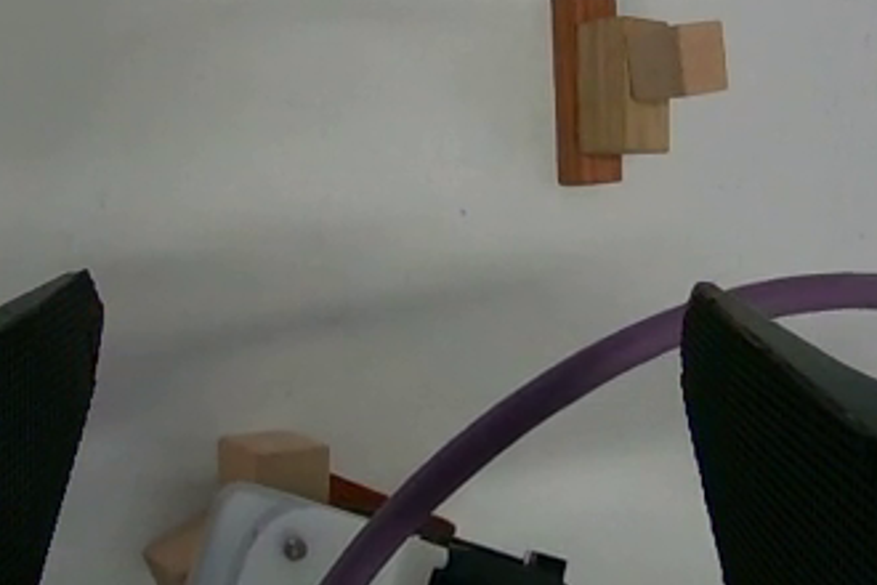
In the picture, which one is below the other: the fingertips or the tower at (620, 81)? the fingertips
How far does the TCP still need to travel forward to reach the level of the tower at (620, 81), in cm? 23.5 centimeters
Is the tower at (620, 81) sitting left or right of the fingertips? right
